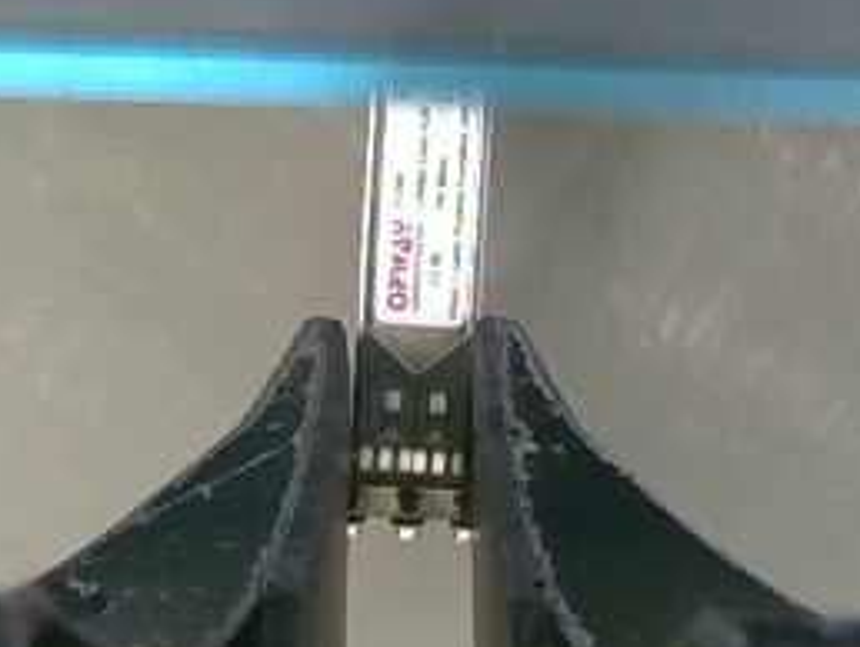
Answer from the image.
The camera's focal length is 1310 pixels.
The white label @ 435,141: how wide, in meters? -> About 0.011 m
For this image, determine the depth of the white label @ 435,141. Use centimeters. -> About 13.9 cm
